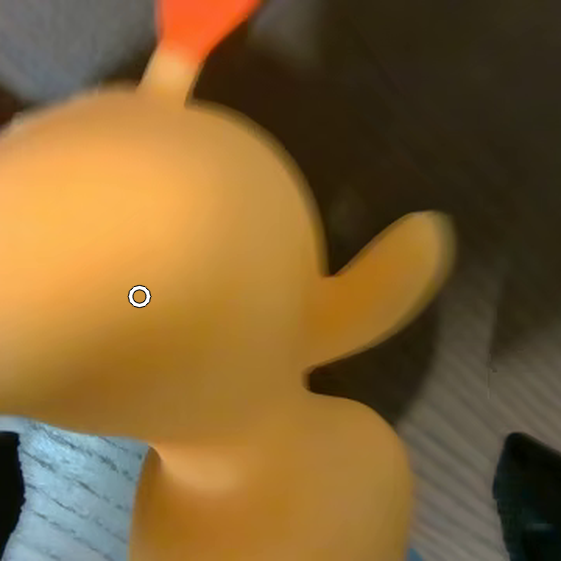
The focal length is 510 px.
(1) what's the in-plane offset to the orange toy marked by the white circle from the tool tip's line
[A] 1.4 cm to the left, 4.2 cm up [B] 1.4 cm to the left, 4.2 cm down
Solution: A
